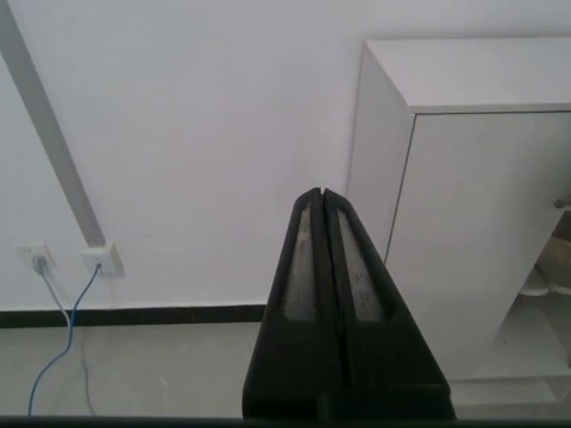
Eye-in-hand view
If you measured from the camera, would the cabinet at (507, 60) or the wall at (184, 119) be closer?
The cabinet
